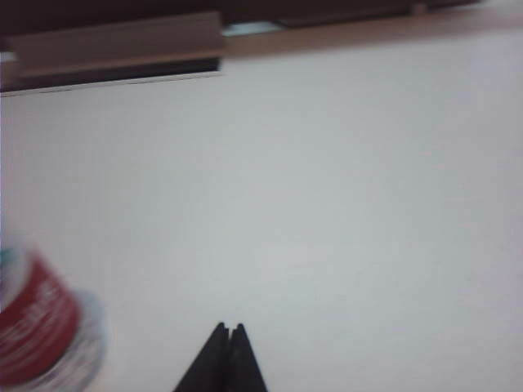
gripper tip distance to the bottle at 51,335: 138 mm
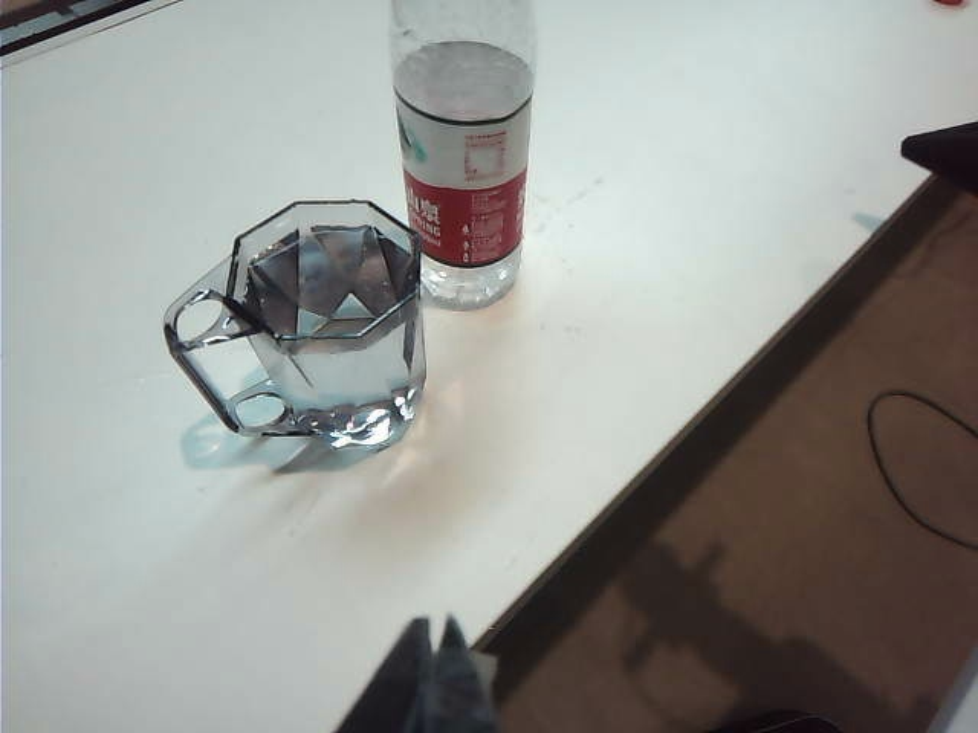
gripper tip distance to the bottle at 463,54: 253 mm
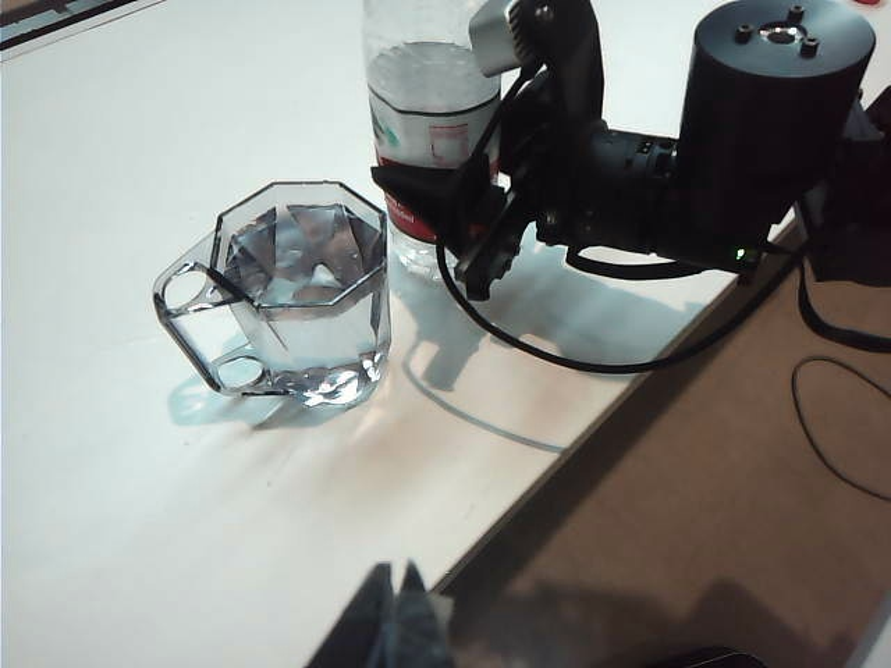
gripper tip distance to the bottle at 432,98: 247 mm
